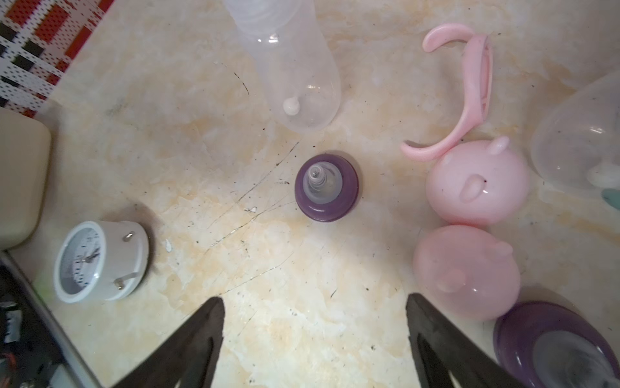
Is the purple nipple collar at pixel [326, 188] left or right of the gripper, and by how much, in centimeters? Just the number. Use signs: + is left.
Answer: -1.2
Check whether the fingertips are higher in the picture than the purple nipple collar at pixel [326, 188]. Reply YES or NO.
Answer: NO
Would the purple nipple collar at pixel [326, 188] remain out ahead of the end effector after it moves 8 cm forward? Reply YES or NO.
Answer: YES
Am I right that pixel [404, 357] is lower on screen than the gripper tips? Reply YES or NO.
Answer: YES
